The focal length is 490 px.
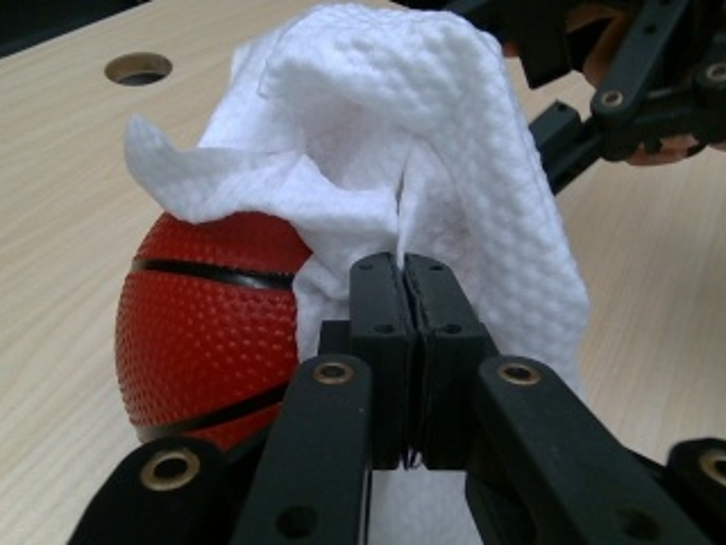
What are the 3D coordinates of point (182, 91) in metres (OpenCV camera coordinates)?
(-0.134, -0.134, 0.362)

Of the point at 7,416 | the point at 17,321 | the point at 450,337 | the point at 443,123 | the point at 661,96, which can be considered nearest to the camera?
the point at 450,337

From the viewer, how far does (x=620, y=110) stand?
12.5 centimetres

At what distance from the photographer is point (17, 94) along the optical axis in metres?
0.342

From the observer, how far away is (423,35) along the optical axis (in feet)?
0.308

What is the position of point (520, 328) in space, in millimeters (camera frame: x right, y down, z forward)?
(31, 11, 98)

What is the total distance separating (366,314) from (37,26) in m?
0.994

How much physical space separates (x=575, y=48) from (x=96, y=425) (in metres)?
0.247

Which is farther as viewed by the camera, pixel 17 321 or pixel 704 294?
pixel 704 294

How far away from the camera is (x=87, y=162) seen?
305 mm

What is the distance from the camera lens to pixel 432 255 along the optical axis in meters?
0.120

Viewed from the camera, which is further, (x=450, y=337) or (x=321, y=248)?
(x=321, y=248)

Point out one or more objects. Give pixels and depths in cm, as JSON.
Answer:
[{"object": "wipe", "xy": [409, 126], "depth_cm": 10.0}, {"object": "ball", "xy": [205, 330], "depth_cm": 10.0}]

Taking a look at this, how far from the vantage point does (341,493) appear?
0.049 metres

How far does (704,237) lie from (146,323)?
0.338 meters

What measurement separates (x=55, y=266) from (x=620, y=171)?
1.191 feet

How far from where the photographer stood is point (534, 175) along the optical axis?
98 mm

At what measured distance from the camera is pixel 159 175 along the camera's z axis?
0.352 ft
